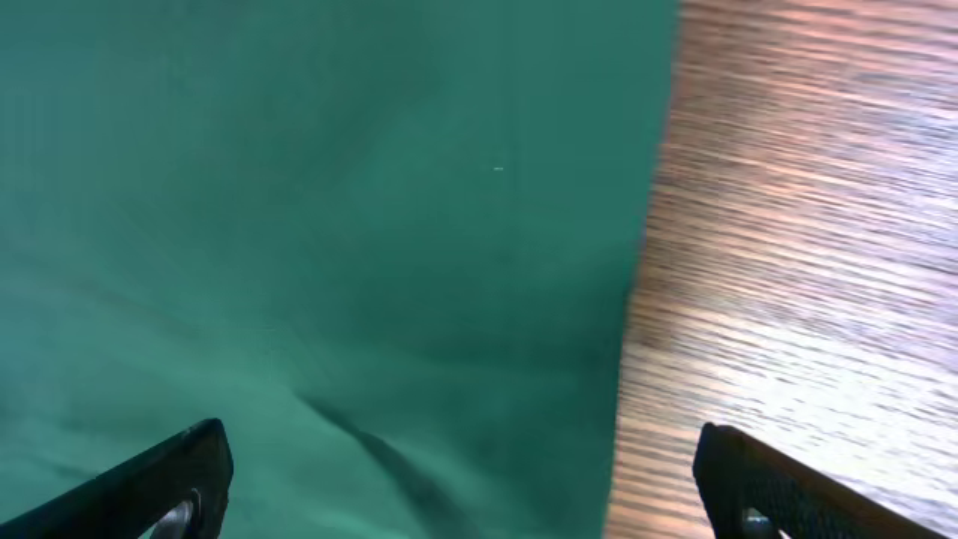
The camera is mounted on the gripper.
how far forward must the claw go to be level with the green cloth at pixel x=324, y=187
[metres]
I'd say 0.041 metres.
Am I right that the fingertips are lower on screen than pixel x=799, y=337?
Yes.
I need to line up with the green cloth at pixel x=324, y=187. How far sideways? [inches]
1.4 inches left or so.
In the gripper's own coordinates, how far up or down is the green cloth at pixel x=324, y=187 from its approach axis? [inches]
Go 1.6 inches up.
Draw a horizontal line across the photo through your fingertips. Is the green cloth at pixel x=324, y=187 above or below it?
The green cloth at pixel x=324, y=187 appears above the fingertips in the photo.
